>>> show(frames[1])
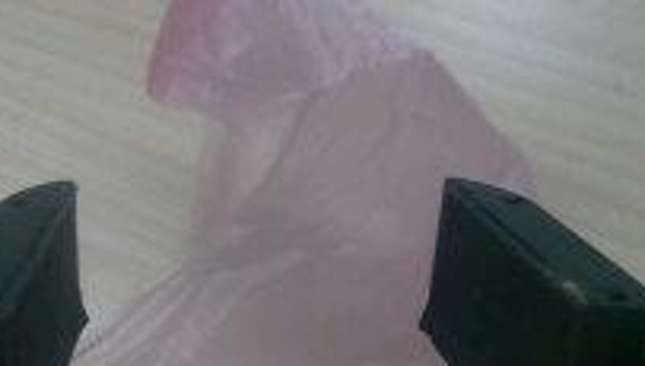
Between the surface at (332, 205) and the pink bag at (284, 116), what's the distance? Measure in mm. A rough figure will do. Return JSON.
{"answer_mm": 32}

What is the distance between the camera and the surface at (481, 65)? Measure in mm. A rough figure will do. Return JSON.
{"answer_mm": 219}

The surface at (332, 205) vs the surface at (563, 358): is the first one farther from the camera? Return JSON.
{"answer": true}

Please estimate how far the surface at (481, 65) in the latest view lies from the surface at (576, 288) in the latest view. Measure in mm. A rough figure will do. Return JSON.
{"answer_mm": 151}

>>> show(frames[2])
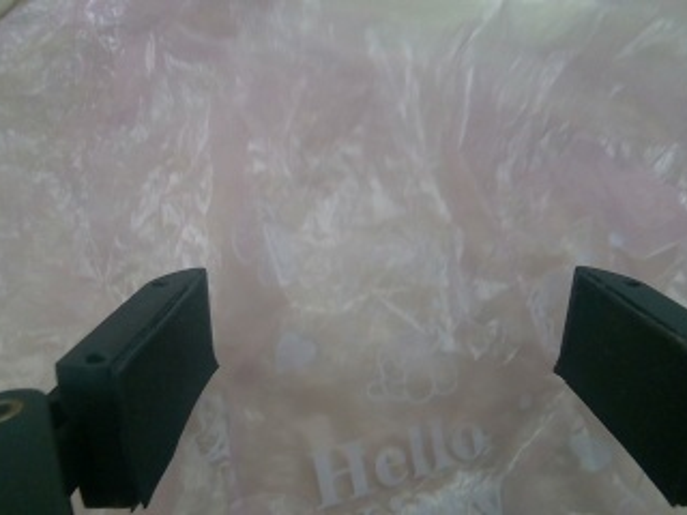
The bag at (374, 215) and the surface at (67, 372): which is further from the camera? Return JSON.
{"answer": "bag at (374, 215)"}

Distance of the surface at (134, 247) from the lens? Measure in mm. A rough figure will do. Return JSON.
{"answer_mm": 123}

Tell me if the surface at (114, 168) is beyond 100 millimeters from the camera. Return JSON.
{"answer": true}

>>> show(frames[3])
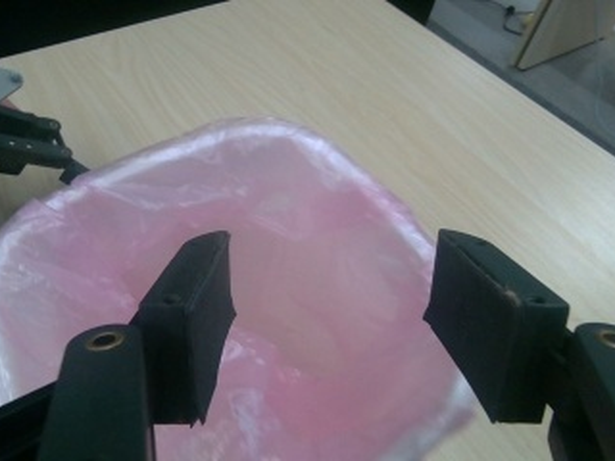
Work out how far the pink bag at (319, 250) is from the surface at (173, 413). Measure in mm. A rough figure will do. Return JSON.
{"answer_mm": 104}

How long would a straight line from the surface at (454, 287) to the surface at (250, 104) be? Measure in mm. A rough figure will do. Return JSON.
{"answer_mm": 358}

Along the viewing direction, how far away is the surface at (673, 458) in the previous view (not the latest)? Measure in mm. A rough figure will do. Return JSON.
{"answer_mm": 70}

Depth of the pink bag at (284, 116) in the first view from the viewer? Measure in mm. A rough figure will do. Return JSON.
{"answer_mm": 199}

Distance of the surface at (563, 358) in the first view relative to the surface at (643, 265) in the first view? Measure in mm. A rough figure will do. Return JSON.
{"answer_mm": 120}

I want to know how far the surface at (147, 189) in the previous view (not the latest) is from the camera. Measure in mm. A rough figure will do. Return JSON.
{"answer_mm": 130}

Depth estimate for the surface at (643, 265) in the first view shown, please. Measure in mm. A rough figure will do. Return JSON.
{"answer_mm": 185}

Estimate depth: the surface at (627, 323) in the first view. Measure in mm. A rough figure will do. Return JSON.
{"answer_mm": 74}

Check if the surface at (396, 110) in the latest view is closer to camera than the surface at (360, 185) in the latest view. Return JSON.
{"answer": false}

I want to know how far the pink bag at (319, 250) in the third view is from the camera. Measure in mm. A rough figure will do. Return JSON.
{"answer_mm": 169}

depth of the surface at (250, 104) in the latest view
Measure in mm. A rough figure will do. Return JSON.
{"answer_mm": 409}

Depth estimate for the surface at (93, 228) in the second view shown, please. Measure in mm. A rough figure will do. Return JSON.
{"answer_mm": 125}

